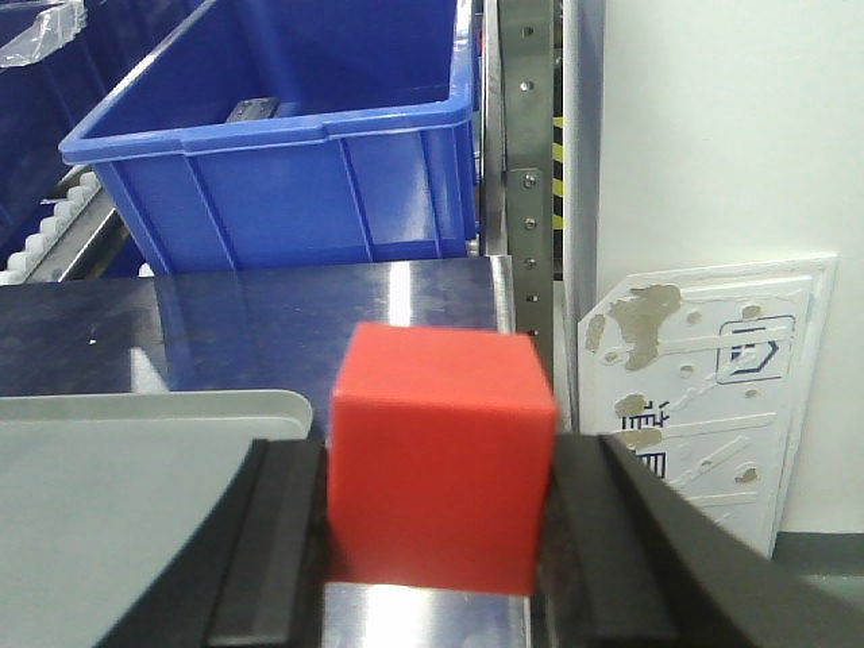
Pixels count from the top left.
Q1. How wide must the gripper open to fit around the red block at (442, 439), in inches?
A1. Approximately 1.3 in.

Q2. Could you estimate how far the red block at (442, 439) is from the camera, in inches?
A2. Approximately 3.8 in.

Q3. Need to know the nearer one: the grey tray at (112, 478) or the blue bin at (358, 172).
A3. The grey tray.

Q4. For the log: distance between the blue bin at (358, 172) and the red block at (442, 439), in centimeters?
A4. Approximately 49.1 cm.

